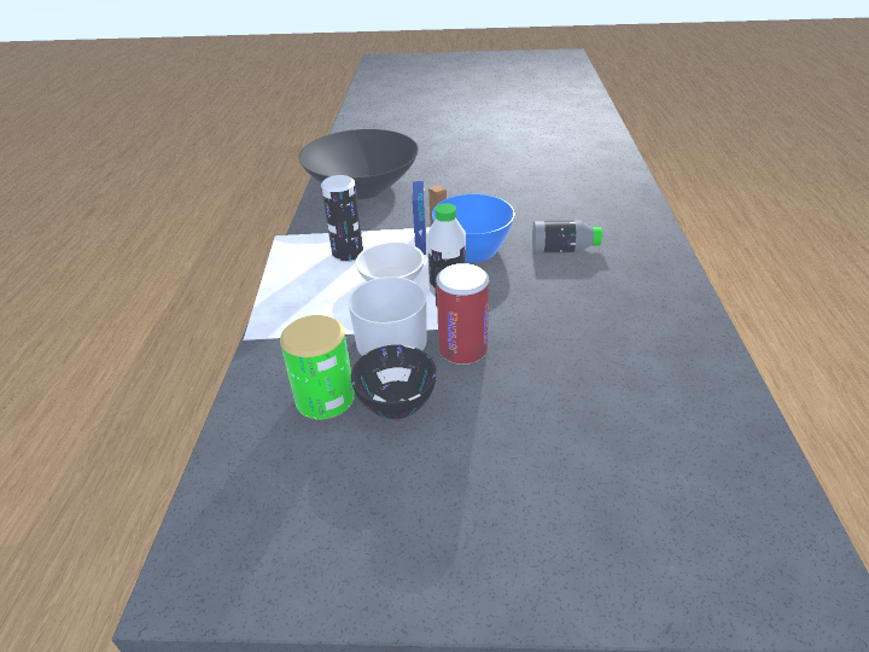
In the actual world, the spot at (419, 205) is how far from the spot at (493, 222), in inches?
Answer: 5.7
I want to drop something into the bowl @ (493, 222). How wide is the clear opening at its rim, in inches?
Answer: 5.1
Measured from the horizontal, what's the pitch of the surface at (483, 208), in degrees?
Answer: 72
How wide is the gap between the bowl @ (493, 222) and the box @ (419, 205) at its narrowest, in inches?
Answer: 0.5
